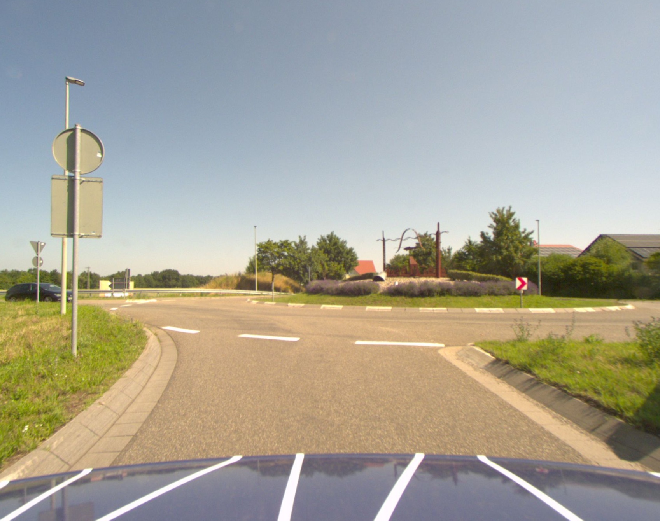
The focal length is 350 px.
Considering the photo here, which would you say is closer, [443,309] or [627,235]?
[443,309]

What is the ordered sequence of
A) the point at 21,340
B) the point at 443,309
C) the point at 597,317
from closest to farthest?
the point at 21,340, the point at 597,317, the point at 443,309

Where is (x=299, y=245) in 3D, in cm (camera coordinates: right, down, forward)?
(-449, -209, 4968)

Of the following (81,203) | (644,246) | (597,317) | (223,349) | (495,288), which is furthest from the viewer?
(644,246)

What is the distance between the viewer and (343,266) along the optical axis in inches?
2086

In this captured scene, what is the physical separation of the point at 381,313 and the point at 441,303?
403 centimetres

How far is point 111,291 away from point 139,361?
29304mm

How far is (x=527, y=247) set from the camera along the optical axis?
45.1 meters

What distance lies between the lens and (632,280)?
37248 mm

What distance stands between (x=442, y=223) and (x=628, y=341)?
15.1m

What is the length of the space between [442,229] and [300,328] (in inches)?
618

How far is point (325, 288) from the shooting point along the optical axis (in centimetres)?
2105

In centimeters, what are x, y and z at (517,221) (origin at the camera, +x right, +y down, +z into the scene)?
(2180, -453, 4403)

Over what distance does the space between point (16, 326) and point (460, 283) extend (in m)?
17.8

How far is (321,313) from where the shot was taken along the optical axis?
1438 cm

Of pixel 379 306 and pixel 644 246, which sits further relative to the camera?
pixel 644 246

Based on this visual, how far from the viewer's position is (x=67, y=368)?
16.0ft

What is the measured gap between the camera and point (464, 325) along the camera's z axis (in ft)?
35.7

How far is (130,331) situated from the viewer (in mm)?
8751

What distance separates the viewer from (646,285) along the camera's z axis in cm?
3649

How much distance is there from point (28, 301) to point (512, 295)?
24603mm

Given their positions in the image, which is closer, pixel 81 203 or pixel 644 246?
pixel 81 203

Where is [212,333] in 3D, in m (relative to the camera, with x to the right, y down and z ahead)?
(-3.35, 2.04, 9.62)
